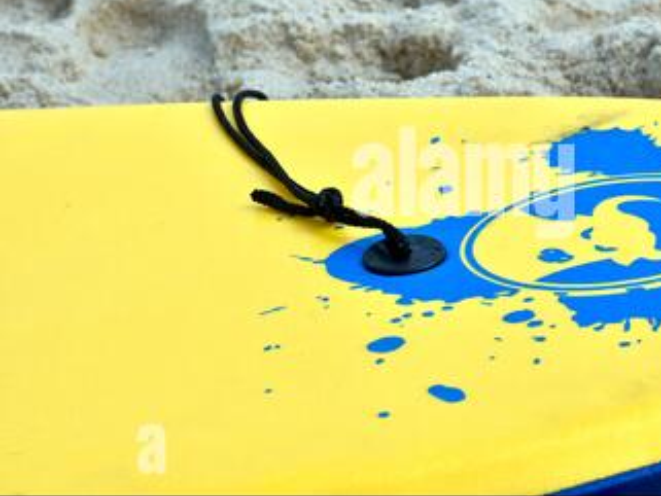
### please estimate depth for the black leash cord
(in metres)
Roughly 1.194m.

